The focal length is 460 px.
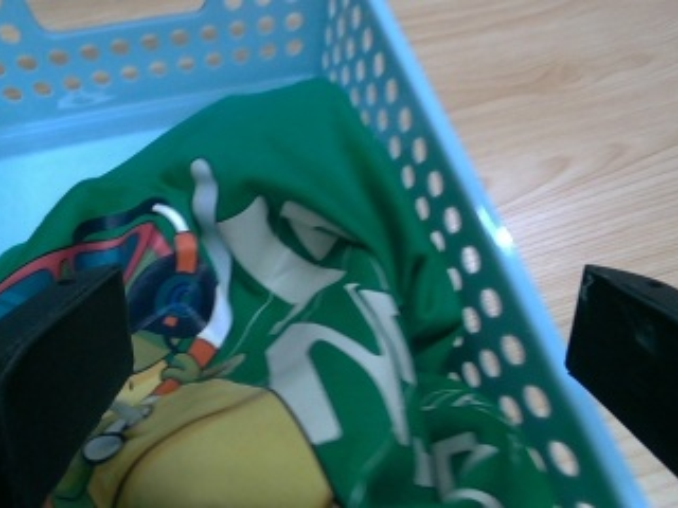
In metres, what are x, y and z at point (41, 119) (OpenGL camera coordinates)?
(-0.163, 0.074, -0.236)

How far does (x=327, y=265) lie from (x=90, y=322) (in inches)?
3.06

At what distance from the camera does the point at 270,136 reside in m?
0.144

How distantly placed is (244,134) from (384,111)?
0.069 metres

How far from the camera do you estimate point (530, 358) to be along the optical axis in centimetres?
13.1

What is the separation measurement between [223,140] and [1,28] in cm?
14.4

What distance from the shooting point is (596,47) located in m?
0.307

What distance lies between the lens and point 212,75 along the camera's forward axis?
249mm

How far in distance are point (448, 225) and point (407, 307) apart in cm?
3.5

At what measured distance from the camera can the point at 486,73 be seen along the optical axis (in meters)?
0.289

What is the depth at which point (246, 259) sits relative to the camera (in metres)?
0.145

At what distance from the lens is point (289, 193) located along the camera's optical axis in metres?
0.136

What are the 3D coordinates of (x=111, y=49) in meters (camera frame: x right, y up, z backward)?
(-0.114, 0.103, -0.219)

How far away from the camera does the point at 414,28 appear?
0.301m

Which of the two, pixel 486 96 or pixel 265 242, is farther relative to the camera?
pixel 486 96

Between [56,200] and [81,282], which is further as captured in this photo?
[56,200]

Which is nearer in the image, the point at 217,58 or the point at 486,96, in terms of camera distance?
the point at 217,58
